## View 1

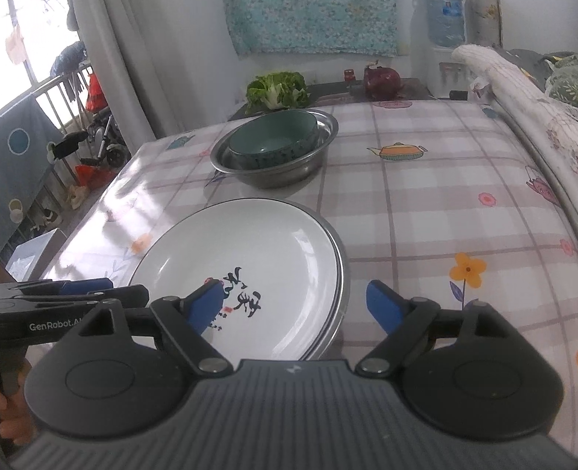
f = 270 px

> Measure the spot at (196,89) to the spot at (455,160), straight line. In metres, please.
1.758 m.
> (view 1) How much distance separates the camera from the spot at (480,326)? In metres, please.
0.072 m.
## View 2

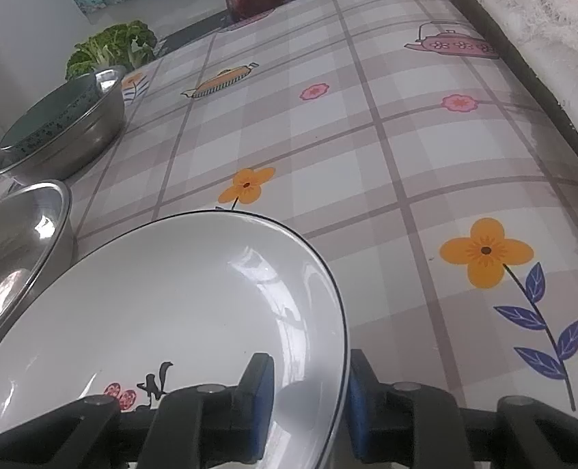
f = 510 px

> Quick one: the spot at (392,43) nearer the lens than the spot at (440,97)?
No.
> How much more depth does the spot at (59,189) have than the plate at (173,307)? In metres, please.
0.117 m.
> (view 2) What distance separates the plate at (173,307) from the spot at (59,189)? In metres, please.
0.170 m.
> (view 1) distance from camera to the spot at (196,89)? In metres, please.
1.571 m.
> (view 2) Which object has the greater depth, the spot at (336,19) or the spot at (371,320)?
The spot at (336,19).
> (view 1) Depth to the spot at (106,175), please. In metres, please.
1.841 m.
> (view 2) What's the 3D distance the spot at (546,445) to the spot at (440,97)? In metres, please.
0.249 m.
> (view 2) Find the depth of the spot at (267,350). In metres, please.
0.168 m.
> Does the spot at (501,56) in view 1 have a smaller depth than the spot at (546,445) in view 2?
No.
